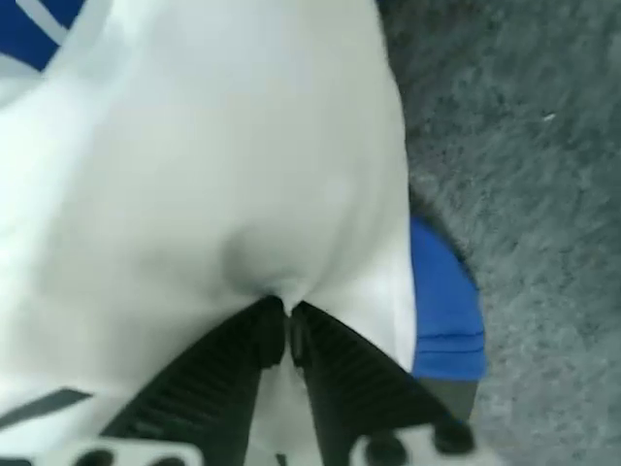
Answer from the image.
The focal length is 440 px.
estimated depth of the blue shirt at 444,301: 6.1 inches
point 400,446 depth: 3.2 inches
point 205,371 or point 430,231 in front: point 205,371
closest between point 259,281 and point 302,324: point 302,324
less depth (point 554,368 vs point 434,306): point 434,306
